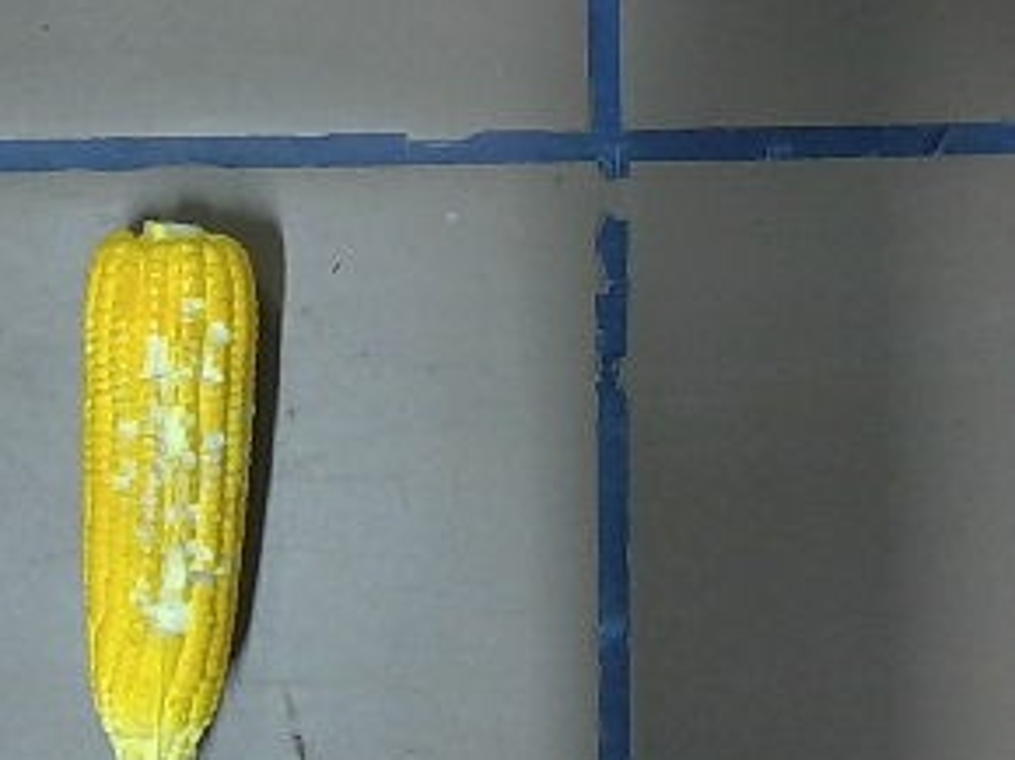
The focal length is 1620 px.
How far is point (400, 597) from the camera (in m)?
0.525
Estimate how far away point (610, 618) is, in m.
0.524
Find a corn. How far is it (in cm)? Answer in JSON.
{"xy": [173, 288], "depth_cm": 47.2}
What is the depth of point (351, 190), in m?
0.509
